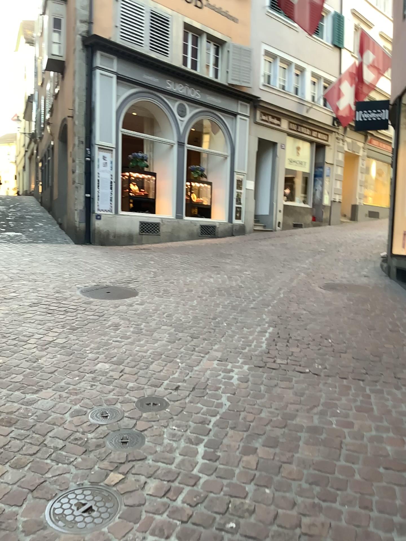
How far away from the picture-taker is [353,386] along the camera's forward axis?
116 inches

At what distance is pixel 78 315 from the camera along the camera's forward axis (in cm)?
435

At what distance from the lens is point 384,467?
6.88ft

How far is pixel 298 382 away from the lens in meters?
3.03

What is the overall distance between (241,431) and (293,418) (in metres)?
0.34

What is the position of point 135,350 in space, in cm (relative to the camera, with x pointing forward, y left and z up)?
(356, 53, -68)

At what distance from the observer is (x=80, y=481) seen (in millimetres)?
1990

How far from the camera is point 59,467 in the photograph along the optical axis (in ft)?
6.83

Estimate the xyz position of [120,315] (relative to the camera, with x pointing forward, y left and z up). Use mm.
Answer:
(4469, 811, -500)

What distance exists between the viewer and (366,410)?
8.65ft

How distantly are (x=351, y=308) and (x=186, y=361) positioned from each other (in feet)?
7.72

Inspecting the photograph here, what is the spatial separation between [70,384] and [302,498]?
164 centimetres

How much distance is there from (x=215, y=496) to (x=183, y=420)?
0.66 metres

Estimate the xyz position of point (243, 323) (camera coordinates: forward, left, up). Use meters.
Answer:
(4.46, -0.41, -0.58)

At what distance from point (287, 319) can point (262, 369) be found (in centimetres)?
141

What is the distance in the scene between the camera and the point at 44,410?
2.56 meters

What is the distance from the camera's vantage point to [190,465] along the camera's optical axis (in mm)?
2117
